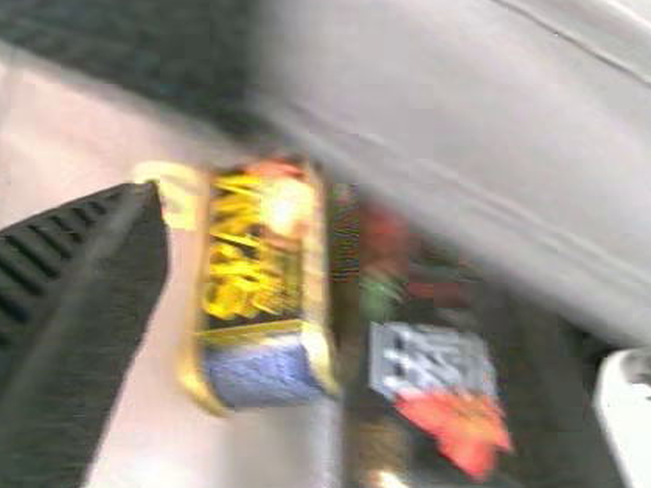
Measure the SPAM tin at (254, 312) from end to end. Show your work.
True span ~ 9.2 cm
Endpoints: (244, 164), (261, 406)
Span in the image = sqrt((261 - 244)**2 + (406 - 164)**2) = 243 px
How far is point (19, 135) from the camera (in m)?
0.324
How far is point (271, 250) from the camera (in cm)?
22.6
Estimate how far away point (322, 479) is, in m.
0.233
